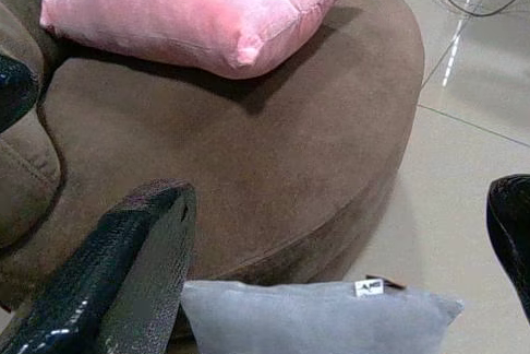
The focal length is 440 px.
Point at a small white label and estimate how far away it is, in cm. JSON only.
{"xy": [371, 286], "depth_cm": 46.5}
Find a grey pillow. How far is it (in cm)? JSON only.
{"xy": [293, 352], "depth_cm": 43.8}
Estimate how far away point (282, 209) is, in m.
0.502
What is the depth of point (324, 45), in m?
0.637
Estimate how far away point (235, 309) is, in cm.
44.7
